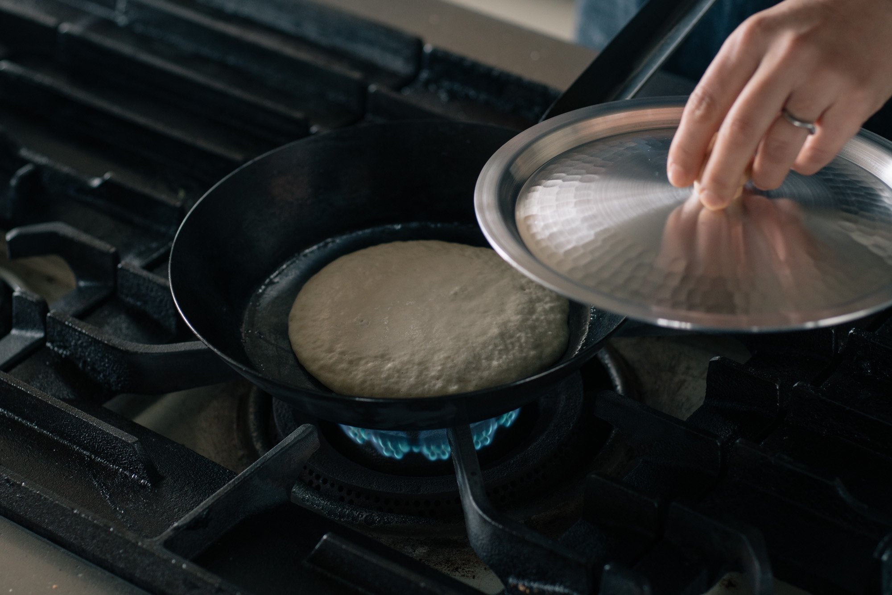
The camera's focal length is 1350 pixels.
**Say the depth of the blue gas flame.**
Around 29.1 inches.

**distance from camera to the gas burner located at (431, 481)?**
Around 28.3 inches.

**The black frying pan located at (326, 225) and the cooking batter located at (424, 320): distance?**
About 5.1 inches apart.

**How long is the frying pan rim, measured along its longest visible side?**
Around 8.1 inches, longest side.

**Check the length of the gas burner located at (431, 481).**
I make the gas burner located at (431, 481) about 6.8 inches.

**When you look at this photo, can you tell me which of the two, the frying pan rim or the cooking batter, is positioned farther away from the camera that took it?**
The cooking batter.

**Which is physically bigger? the cooking batter or the blue gas flame**
The cooking batter, I'd say.

